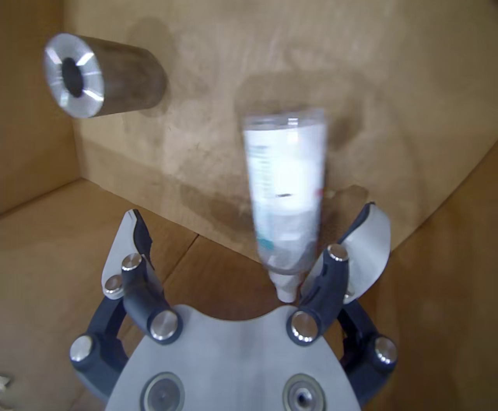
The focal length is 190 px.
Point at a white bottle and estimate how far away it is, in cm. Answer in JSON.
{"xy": [286, 146], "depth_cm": 8.4}
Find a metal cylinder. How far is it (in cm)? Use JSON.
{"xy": [94, 77], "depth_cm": 8.5}
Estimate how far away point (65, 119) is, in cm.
16.6
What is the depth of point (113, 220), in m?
0.159
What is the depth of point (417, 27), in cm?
7.2
